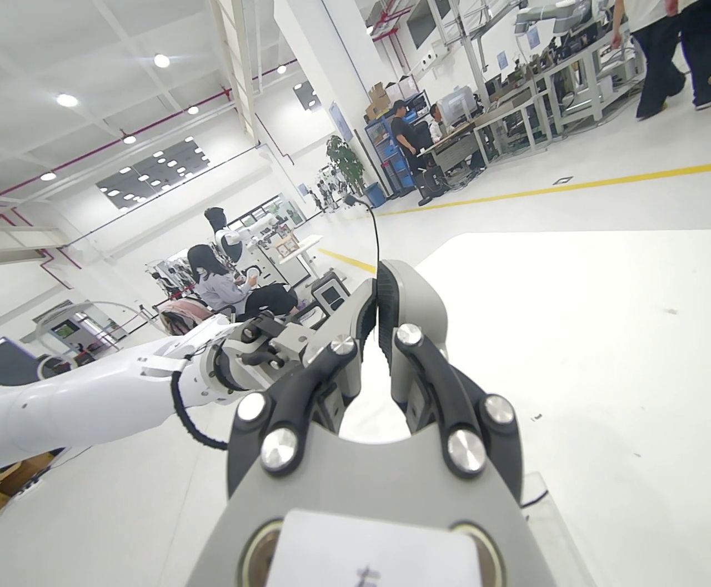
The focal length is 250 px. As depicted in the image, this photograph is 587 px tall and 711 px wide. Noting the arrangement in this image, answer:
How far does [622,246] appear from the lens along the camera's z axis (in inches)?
15.99

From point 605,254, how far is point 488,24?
495.1cm

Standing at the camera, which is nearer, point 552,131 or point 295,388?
point 295,388

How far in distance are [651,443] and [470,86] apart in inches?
211.70

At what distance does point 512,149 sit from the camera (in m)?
3.856

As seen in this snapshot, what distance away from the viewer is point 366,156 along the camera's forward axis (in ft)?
15.662

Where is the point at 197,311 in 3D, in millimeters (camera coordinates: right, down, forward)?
(-1560, 321, 2149)

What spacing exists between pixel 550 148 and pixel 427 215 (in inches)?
66.08

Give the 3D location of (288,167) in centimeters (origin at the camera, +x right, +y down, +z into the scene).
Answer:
(-211.6, -257.9, 591.5)

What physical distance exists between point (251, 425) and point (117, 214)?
7157mm

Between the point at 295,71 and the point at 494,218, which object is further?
the point at 295,71

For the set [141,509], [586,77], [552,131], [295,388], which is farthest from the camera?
[552,131]

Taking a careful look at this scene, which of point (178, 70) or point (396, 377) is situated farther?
point (178, 70)

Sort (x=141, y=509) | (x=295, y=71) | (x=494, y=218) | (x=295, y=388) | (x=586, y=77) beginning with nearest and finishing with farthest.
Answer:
(x=295, y=388) → (x=141, y=509) → (x=494, y=218) → (x=586, y=77) → (x=295, y=71)

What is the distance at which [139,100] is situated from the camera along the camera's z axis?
4.462 meters

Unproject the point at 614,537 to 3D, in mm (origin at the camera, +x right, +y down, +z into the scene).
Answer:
(179, 198, 184)

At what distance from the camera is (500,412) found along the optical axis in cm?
6.9

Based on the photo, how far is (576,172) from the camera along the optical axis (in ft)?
7.474

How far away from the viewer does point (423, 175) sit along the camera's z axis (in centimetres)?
400.7

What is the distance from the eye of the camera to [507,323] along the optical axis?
1.319ft

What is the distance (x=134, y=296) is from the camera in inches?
193.01

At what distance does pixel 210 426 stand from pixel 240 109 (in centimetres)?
631.9

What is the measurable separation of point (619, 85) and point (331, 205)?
5.111 metres
